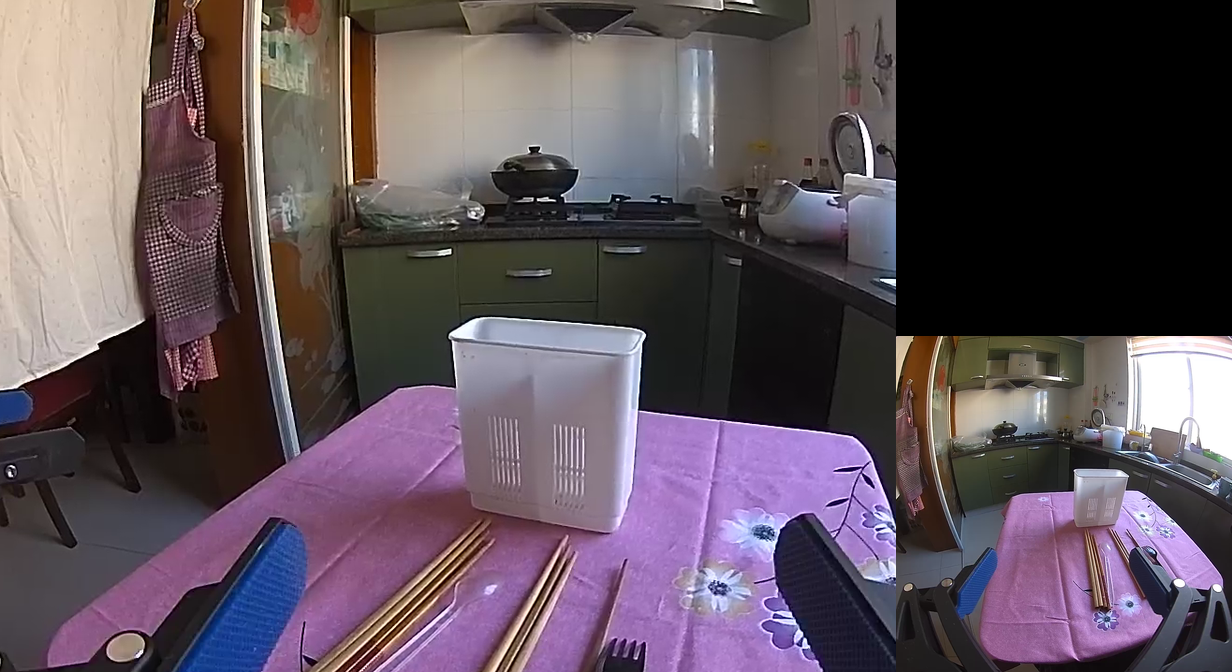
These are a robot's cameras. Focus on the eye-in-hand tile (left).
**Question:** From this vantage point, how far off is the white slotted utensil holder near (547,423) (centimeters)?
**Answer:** about 43.1 cm

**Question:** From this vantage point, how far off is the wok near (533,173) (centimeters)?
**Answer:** about 192.9 cm

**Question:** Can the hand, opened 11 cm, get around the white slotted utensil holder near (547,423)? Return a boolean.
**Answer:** false

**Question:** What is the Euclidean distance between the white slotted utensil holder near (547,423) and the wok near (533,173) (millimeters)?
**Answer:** about 1663 mm

